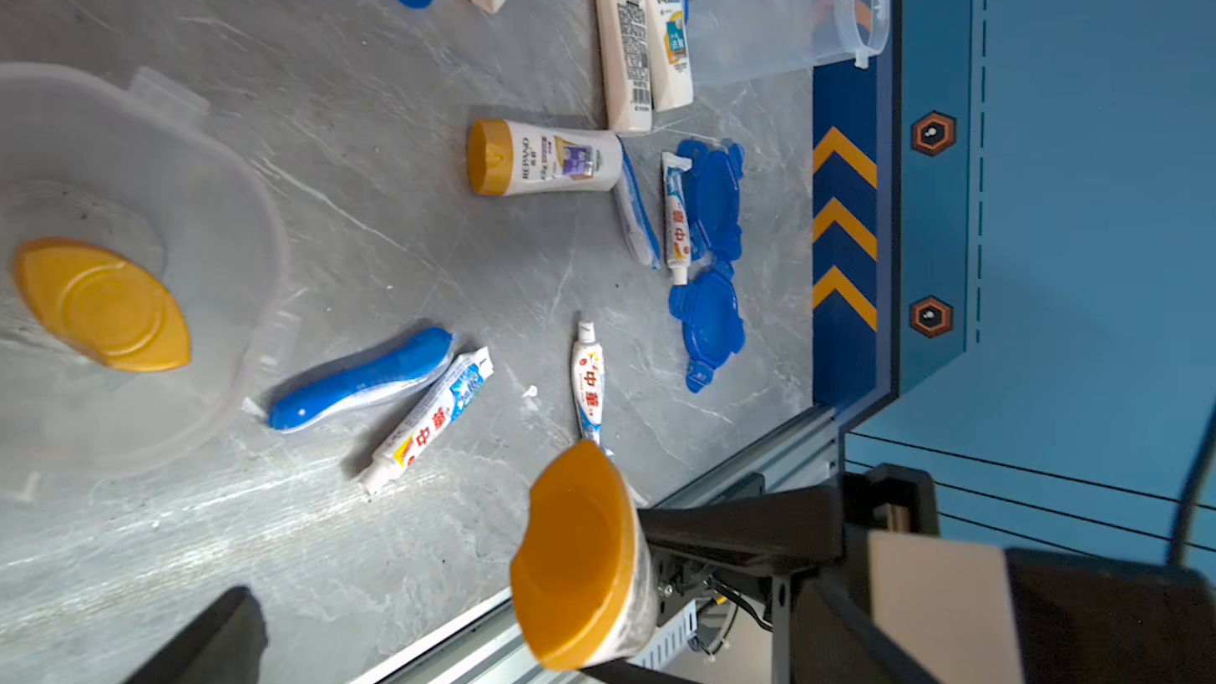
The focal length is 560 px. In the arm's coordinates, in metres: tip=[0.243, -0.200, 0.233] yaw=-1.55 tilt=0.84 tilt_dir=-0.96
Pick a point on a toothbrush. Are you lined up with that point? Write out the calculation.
Toothbrush: pixel (357, 380)
Going straight down, the gripper lands at: (207, 402)
Gap right in the image ≈ 0.066 m
Gap up in the image ≈ 0.003 m
Image right, in the arm's axes = (cos(yaw), sin(yaw)) = (cos(-1.55), sin(-1.55)) = (0.021, -1.000)
Image up, in the arm's axes = (-sin(yaw), cos(yaw)) = (1.000, 0.021)
Move = gap right × image right + gap up × image up = 0.066 × (0.021, -1.000) + 0.003 × (1.000, 0.021) = (0.004, -0.066) m
Goal = tip + move = (0.243, -0.200) + (0.004, -0.066) = (0.247, -0.266) m
Length of the move = √(0.004² + (-0.066)²) = 0.066 m
Lined up (within 0.02 m)? 0.066 ≥ 0.02, so no
